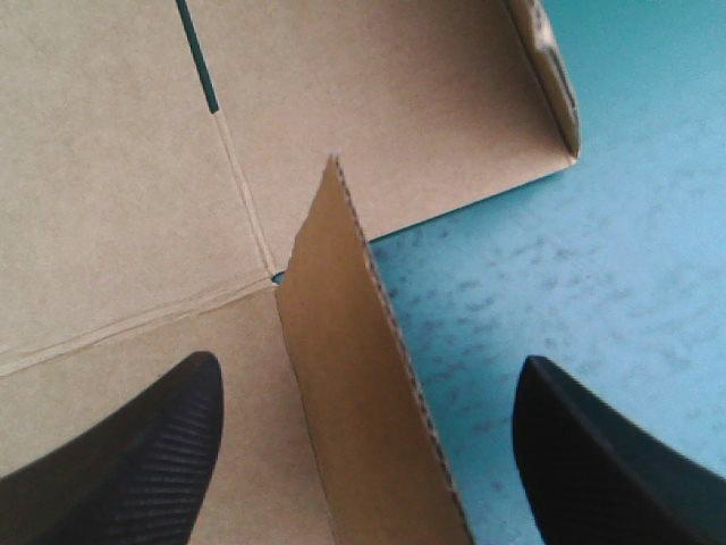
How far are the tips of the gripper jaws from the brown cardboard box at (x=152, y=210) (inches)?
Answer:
4.4
